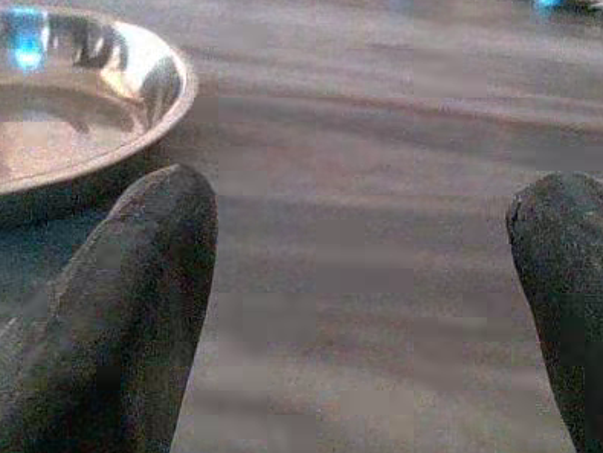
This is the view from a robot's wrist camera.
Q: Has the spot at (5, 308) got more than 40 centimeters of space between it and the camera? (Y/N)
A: N
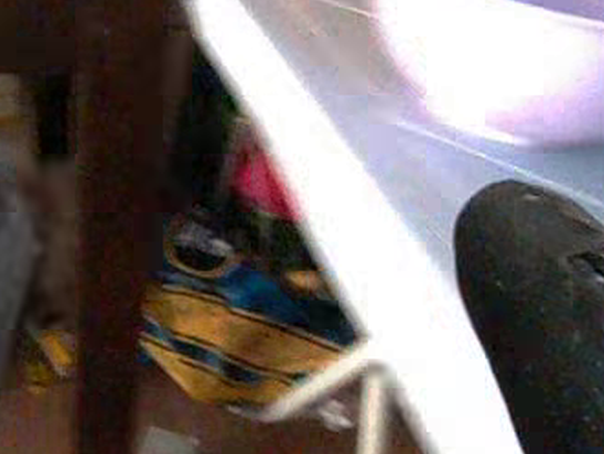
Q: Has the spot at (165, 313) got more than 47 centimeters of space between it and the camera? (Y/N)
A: Y
